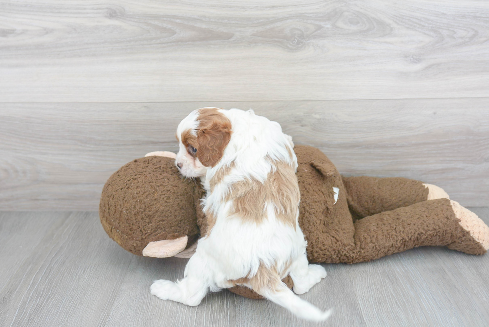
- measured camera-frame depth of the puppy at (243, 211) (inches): 26.9
